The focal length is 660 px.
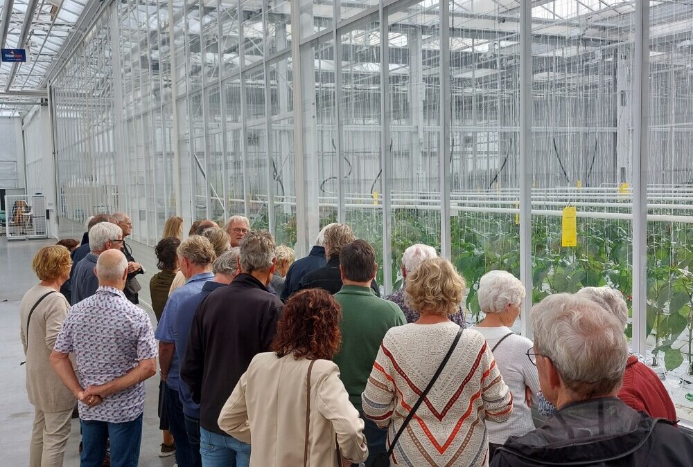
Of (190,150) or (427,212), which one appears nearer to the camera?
(427,212)

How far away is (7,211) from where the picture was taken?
1182 inches

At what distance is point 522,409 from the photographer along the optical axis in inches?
108

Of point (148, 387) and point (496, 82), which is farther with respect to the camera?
point (148, 387)

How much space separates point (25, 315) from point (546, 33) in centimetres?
368

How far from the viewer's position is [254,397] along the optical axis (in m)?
2.58

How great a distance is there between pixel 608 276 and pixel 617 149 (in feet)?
2.17

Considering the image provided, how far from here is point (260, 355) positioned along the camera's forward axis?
2.60 metres

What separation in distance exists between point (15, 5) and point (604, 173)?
17735mm

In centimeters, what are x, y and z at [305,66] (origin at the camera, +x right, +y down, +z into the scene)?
(-42, -173, 685)

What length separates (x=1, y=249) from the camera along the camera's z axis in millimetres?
24891

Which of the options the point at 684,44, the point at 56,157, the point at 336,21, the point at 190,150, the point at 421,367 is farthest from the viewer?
the point at 56,157

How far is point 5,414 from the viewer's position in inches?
250

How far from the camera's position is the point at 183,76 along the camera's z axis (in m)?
10.8

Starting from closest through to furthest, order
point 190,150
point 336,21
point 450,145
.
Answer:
1. point 450,145
2. point 336,21
3. point 190,150

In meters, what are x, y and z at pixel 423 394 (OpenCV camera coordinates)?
(0.29, 0.60, 2.50)

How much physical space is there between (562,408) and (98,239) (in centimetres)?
434

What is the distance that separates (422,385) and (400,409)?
0.50ft

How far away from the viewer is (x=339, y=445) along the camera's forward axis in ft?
8.07

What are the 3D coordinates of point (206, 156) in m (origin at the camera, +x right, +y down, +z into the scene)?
(-2.09, -1.16, 9.97)

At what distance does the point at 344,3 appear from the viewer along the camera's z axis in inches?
234

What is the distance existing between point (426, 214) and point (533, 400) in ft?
7.47

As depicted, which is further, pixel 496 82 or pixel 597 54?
pixel 496 82
